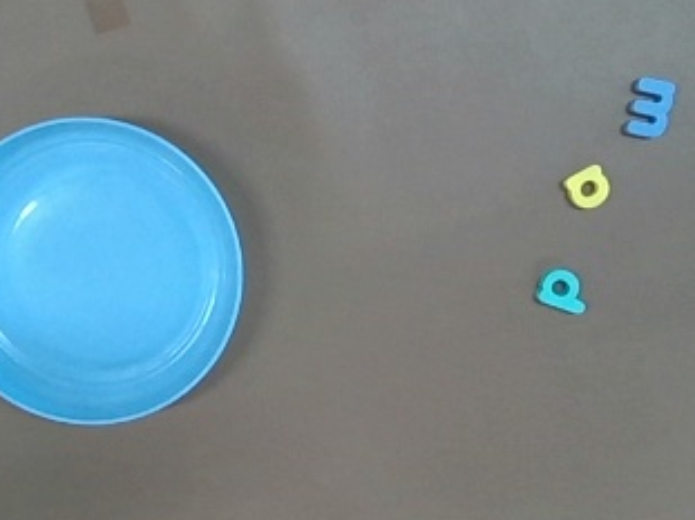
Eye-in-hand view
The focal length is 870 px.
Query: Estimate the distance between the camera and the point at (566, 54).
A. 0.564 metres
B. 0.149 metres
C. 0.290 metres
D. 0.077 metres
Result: A
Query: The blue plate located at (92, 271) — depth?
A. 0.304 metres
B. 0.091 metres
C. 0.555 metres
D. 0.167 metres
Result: C
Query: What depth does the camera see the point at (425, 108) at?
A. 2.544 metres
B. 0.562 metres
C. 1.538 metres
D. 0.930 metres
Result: B
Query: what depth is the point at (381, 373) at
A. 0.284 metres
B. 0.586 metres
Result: B
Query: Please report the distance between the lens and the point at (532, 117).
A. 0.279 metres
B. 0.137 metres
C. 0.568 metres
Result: C
